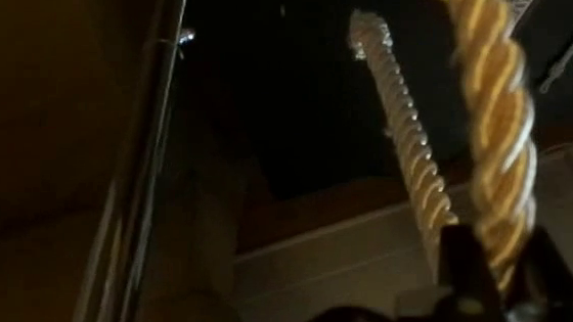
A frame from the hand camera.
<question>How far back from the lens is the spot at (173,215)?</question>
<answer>1.31 m or so.</answer>
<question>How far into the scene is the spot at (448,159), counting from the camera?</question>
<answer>It's roughly 1.33 m from the lens.</answer>
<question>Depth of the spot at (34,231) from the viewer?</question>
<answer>Somewhere near 1.36 m.</answer>
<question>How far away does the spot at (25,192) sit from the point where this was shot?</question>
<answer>It's roughly 1.28 m from the lens.</answer>
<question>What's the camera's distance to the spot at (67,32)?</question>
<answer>Estimated at 1.14 m.</answer>
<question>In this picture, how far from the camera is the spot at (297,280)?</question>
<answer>The depth is 1.75 m.</answer>
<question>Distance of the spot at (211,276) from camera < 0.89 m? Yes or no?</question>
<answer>No.</answer>
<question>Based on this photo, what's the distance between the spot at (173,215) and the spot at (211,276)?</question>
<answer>Just about 0.13 m.</answer>
